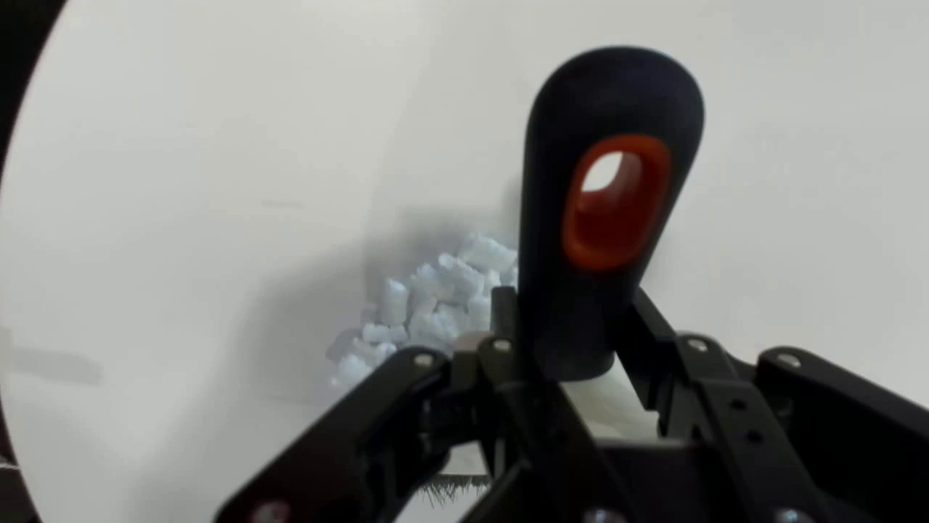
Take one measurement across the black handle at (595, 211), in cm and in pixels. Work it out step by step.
True size ≈ 3.5 cm
Endpoints: (522, 183), (657, 236)
Apparent size = √((657 − 522)² + (236 − 183)²) = 145 px
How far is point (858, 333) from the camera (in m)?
0.365
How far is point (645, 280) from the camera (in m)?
0.339
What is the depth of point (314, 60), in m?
0.280
